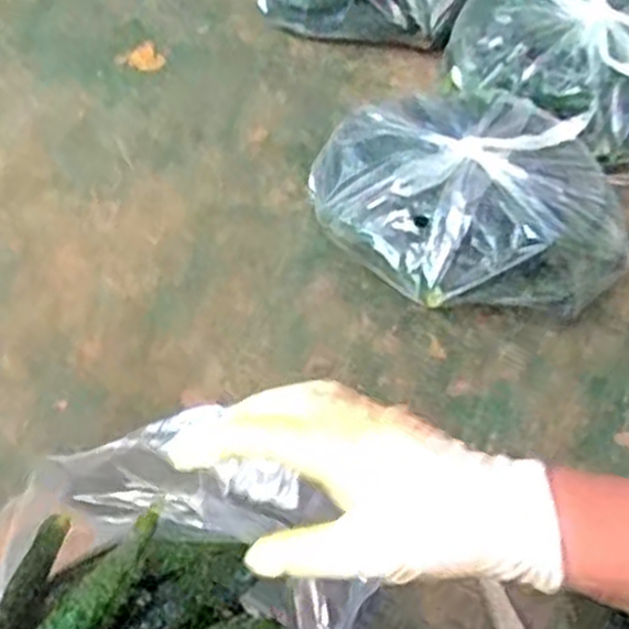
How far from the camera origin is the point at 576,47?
1116mm

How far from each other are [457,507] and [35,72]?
117.0 centimetres

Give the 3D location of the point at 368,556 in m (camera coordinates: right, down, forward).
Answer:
(0.024, 0.110, 0.394)

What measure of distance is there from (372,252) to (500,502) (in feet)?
2.063

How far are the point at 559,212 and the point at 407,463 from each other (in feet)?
2.111

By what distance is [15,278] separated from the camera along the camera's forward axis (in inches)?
42.40

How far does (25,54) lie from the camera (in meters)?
1.366

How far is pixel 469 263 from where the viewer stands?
958mm

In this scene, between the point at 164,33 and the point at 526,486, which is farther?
the point at 164,33

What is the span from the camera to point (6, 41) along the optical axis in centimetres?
137.6

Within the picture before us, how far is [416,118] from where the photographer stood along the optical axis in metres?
1.082

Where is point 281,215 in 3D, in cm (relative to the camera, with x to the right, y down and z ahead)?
(-4.4, -12.6, 113.7)

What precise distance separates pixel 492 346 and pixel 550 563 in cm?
64.8

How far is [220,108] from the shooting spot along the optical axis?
1290 millimetres

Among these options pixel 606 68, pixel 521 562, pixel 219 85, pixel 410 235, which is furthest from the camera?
pixel 219 85

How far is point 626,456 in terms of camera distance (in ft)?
3.092

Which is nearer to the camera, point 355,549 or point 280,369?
point 355,549

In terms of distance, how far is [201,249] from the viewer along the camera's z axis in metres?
1.110

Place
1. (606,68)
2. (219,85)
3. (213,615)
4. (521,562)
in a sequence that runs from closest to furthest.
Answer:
(521,562) → (213,615) → (606,68) → (219,85)

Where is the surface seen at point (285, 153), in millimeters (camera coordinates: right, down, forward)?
(-42, -221, 1228)

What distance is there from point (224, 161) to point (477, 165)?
1.306ft

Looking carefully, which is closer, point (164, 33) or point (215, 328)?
point (215, 328)

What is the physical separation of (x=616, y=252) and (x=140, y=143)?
659 millimetres
